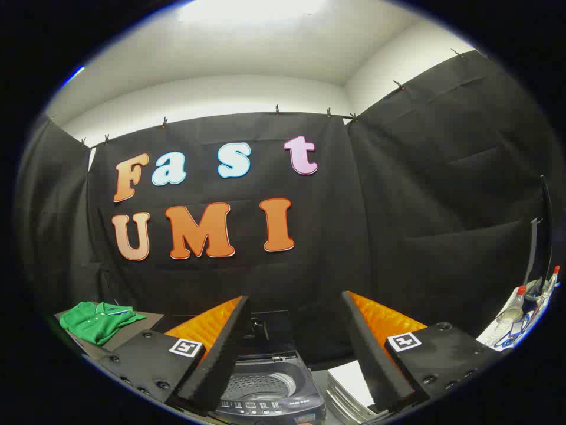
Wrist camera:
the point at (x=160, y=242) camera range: 984 mm.
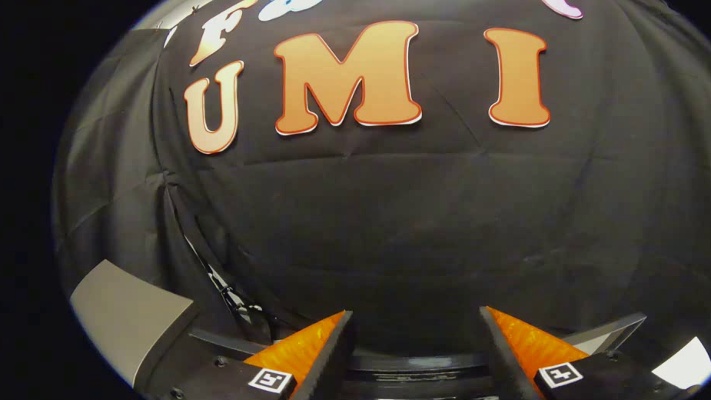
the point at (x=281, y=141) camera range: 688 mm.
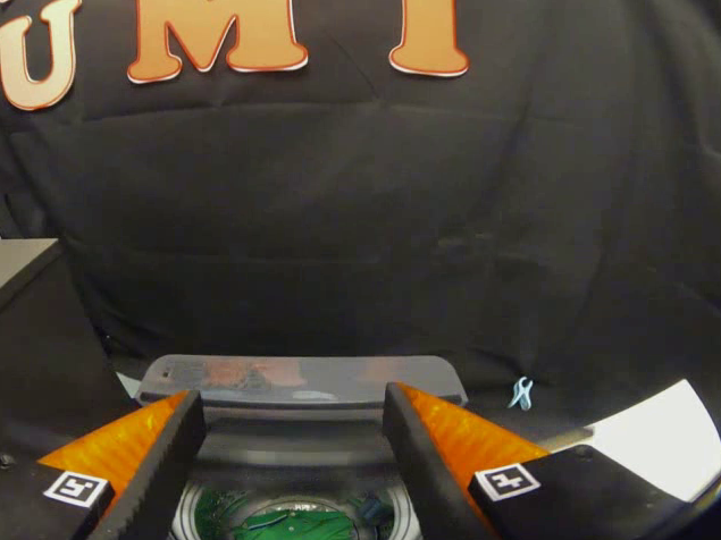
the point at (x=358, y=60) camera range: 630 mm.
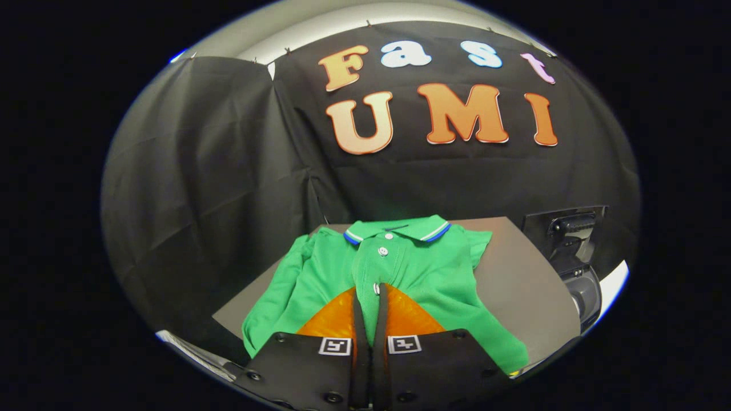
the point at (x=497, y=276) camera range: 190 mm.
